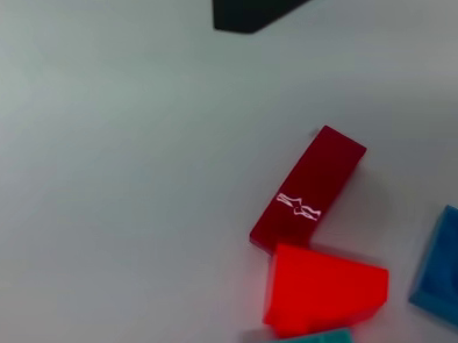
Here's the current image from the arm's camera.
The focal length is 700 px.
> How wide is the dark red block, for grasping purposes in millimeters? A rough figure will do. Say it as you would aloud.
sixteen millimetres
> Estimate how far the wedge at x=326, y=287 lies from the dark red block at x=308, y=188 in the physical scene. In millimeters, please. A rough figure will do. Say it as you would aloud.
thirty-three millimetres
